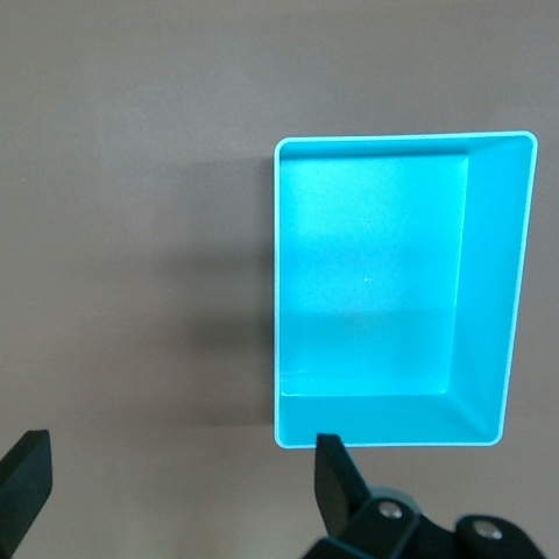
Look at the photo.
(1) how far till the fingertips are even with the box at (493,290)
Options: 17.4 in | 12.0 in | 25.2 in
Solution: 12.0 in
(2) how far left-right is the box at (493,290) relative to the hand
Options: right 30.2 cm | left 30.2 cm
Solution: right 30.2 cm
